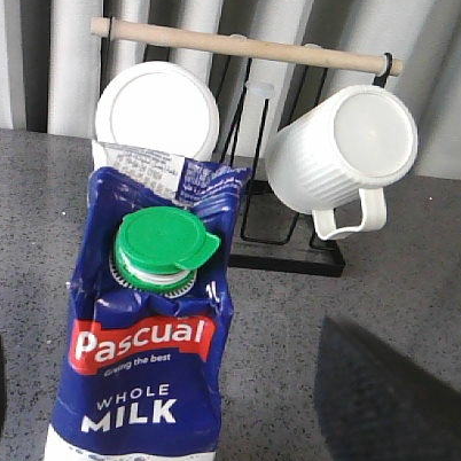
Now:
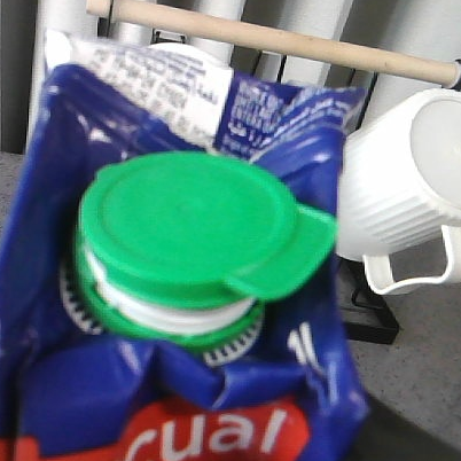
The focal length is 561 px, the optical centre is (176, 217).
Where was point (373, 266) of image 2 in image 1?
[320, 218]
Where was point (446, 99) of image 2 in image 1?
[364, 92]
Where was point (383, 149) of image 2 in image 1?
[316, 133]
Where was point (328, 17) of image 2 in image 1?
[292, 10]
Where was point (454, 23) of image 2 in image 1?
[400, 9]
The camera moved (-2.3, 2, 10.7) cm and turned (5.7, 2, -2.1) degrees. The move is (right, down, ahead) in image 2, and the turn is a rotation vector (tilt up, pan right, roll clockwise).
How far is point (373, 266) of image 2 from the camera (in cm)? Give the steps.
In image 1: (320, 218)
Lens distortion: small
Corrected for the turn = (320, 218) rotated by (-5.7, -2, 2.1) degrees = (299, 279)
Disparity in x = 299 - 373 = -74 px
Pixels from centre = 299 - 176 = 123 px
Depth = (focal length * move right - pixels from centre * move ahead) / disparity = (561 * (-2.3) - 123 * 10.7) / (-74) = (-1290.3 - 1316.1) / (-74) = -2606.4 / (-74) = 35.2 cm
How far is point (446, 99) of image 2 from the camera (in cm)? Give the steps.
In image 1: (364, 92)
Lens distortion: small
Corrected for the turn = (364, 92) rotated by (-5.7, -2, 2.1) degrees = (343, 157)
Disparity in x = 343 - 446 = -103 px
Pixels from centre = 343 - 176 = 167 px
Depth = (focal length * move right - pixels from centre * move ahead) / disparity = (561 * (-2.3) - 167 * 10.7) / (-103) = (-1290.3 - 1786.9) / (-103) = -3077.2 / (-103) = 29.9 cm
